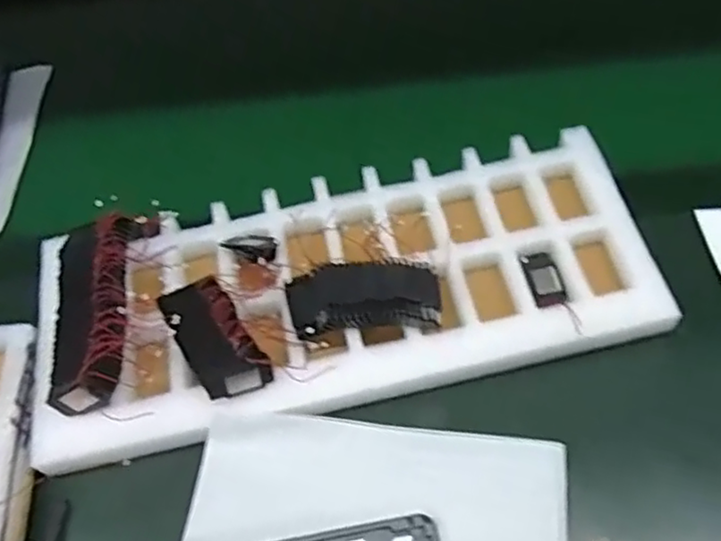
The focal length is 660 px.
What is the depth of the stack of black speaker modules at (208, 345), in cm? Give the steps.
Edge pixels: (182, 288), (248, 392)
Real size ~ 7.1 cm
Size in the image = sqrt((248 - 182)**2 + (392 - 288)**2) = 123 px
Depth = focal length * real size / size in the image = 660 * 7.1 / 123 = 38.1 cm
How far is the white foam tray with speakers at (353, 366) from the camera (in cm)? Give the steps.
Edge pixels: (36, 367), (636, 227)
Real size ~ 38.3 cm
Size in the image = sqrt((636 - 36)**2 + (367 - 227)**2) = 616 px
Depth = focal length * real size / size in the image = 660 * 38.3 / 616 = 41.0 cm
